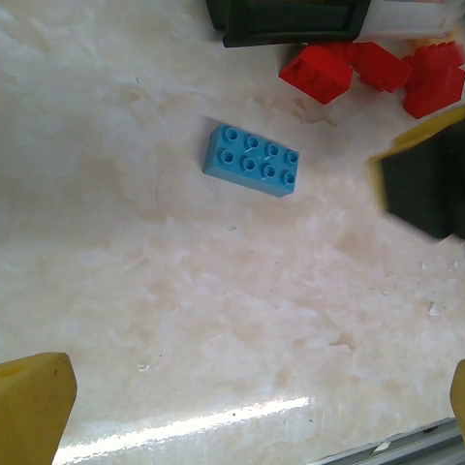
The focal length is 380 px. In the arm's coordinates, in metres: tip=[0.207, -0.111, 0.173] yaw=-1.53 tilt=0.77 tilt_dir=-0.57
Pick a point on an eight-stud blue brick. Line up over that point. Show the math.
Eight-stud blue brick: at (250, 160)
Going straight down, the gripper lands at: (134, 324)
Offset right in the picture ≈ 0.066 m
Offset up in the picture ≈ 0.109 m
Picture right, in the arm's axes = (cos(yaw), sin(yaw)) = (cos(-1.53), sin(-1.53)) = (0.041, -0.999)
Picture up, in the arm's axes = (-sin(yaw), cos(yaw)) = (0.999, 0.041)
Move = offset right * picture right + offset up * picture up = 0.066 * (0.041, -0.999) + 0.109 * (0.999, 0.041) = (0.112, -0.061) m
Goal = tip + move = (0.207, -0.111) + (0.112, -0.061) = (0.319, -0.172) m
Length of the move = sqrt(0.112^2 + (-0.061)^2) = 0.128 m
Lined up before moving (within 0.02 m)? 0.128 >= 0.02, so no
